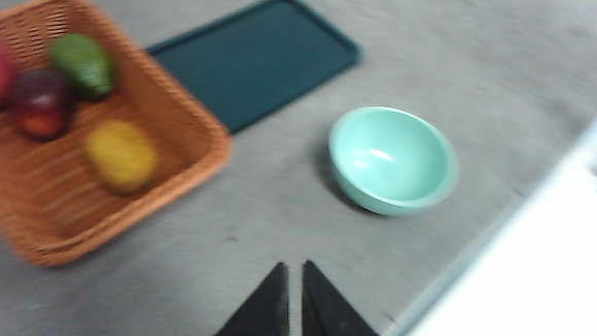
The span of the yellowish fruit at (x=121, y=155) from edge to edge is 54 mm.
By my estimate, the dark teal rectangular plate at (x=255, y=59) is 587 mm from the camera.
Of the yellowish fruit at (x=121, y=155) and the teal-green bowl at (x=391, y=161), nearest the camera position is the yellowish fruit.
